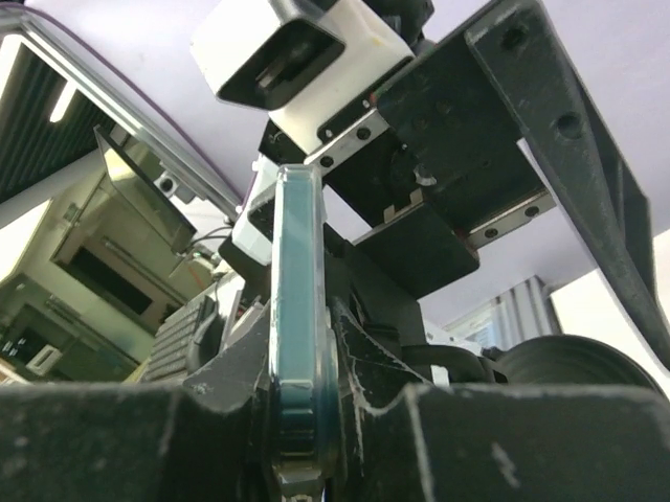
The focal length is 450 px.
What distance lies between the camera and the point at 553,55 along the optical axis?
0.143m

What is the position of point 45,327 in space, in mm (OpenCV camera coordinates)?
(-3490, 927, 5241)

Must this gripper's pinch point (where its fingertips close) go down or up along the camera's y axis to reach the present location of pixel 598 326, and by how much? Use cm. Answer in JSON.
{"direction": "down", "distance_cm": 8.5}

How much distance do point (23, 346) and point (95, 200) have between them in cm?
195.5

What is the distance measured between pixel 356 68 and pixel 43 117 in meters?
4.357

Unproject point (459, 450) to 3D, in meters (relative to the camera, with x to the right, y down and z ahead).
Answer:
(0.010, 0.017, 0.038)

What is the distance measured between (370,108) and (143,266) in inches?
228.52

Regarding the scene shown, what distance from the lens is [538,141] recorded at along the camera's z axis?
0.495 ft

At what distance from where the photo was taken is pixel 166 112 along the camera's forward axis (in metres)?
0.759

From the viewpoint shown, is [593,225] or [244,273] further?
[244,273]

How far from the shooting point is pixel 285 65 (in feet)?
0.530

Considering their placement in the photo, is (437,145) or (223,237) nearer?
(437,145)

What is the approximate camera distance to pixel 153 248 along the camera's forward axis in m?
5.370

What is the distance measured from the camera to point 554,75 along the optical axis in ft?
0.475

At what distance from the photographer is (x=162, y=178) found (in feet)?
2.569

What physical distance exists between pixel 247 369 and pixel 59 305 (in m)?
6.152

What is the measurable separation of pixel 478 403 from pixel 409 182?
0.176 m

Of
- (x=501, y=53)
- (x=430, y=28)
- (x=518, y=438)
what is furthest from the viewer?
(x=430, y=28)

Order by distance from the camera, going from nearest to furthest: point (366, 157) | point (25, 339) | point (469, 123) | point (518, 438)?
point (518, 438), point (469, 123), point (366, 157), point (25, 339)

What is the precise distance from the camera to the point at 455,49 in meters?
0.158

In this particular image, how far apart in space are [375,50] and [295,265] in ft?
0.363

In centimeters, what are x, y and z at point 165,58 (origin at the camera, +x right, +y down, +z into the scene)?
(-27.0, -30.8, 70.6)

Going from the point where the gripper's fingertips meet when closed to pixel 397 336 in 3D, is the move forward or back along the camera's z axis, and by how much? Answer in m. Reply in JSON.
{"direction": "forward", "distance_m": 0.054}

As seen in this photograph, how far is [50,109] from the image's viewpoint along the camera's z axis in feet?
11.864

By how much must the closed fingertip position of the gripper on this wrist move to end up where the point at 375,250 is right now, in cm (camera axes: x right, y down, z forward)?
(2.8, -1.7, 6.9)

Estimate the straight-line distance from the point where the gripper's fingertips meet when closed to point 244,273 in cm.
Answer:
37.5

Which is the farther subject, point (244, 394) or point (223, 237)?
point (223, 237)
